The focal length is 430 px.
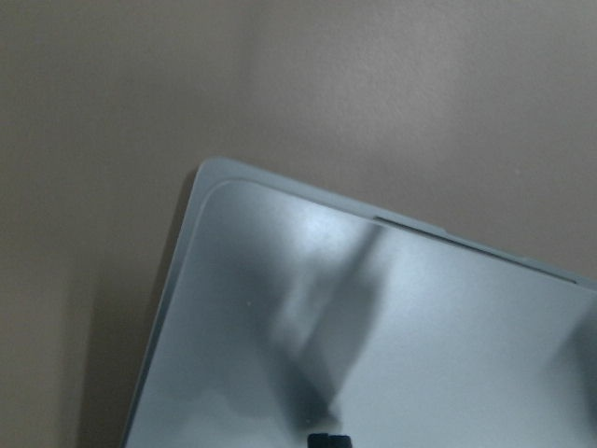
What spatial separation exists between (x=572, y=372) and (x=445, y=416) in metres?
0.083

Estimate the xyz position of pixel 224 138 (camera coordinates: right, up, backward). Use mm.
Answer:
(-33, 38, -189)

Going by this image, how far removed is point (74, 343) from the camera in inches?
6.84

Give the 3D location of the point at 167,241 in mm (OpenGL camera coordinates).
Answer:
(-55, -6, -183)

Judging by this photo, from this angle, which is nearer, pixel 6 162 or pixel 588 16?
pixel 6 162

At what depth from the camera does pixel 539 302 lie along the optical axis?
0.231 m

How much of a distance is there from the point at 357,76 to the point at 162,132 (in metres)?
0.094

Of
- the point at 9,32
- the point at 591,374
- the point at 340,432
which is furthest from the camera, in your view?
the point at 591,374

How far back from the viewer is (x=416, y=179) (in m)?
0.216

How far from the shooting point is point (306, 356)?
19.3 cm

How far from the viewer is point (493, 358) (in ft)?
0.731

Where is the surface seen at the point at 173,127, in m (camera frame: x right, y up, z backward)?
(-0.053, 0.042, -0.183)

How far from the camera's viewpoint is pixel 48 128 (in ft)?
0.558

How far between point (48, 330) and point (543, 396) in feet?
0.799

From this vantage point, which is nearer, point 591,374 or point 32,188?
point 32,188

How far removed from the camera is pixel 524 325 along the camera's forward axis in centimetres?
22.8

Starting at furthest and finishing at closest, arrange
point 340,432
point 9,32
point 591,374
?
point 591,374, point 340,432, point 9,32

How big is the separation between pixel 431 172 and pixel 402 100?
38 millimetres

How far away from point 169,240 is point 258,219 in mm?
39

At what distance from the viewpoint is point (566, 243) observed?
24.4 centimetres

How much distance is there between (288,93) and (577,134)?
170 mm

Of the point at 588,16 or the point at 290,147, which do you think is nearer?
the point at 290,147

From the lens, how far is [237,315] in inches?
7.26
